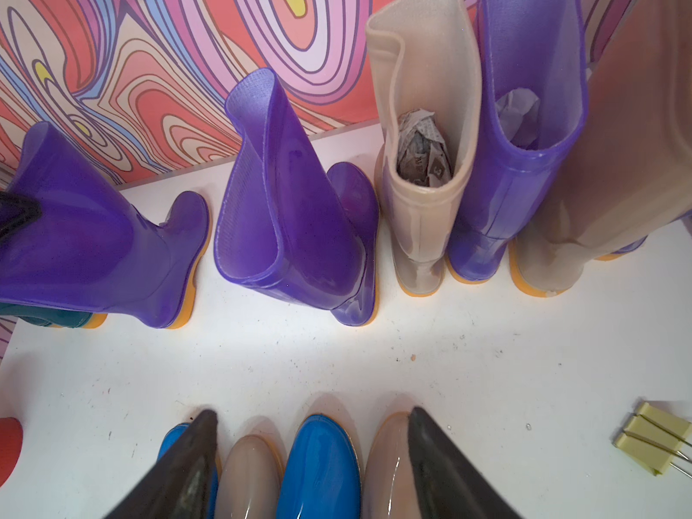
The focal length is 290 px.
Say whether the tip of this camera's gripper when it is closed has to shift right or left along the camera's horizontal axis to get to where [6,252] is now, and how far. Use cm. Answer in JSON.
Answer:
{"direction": "left", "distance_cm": 30.1}

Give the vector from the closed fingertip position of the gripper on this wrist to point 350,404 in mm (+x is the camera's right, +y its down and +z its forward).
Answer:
(14, 121, 277)

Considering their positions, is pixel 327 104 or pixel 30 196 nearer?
pixel 30 196

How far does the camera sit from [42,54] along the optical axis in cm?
41.2

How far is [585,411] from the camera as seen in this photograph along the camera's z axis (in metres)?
0.332

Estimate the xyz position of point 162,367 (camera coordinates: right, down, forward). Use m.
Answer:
(-0.297, 0.163, 0.438)

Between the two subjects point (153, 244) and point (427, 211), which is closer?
point (427, 211)

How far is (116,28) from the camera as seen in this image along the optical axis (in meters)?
0.398

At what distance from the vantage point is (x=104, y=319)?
19.49 inches

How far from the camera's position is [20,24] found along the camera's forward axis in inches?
14.82

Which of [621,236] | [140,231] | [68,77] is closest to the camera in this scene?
[621,236]

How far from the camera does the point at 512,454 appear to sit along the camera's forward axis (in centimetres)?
32.8

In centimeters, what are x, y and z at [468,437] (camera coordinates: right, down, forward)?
(13.3, 18.4, 34.0)

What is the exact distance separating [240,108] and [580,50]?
205mm

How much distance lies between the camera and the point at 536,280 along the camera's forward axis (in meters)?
0.348

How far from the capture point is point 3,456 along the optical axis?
0.409m

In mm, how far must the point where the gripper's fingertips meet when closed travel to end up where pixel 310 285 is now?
114

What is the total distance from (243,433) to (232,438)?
0.68 inches

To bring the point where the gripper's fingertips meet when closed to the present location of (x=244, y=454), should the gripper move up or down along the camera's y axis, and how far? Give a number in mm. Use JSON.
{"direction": "down", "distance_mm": 164}

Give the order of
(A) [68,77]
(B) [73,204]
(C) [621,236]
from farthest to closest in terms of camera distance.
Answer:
(A) [68,77] → (B) [73,204] → (C) [621,236]

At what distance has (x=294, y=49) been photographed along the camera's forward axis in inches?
17.93

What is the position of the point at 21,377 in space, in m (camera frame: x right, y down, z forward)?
(-0.616, 0.210, 0.484)

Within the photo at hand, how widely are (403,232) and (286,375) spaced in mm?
280

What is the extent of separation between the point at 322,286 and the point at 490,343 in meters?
0.252

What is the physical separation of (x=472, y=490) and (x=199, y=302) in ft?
1.609

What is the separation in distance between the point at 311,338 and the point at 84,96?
57.4 cm

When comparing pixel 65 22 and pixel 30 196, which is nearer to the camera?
pixel 30 196
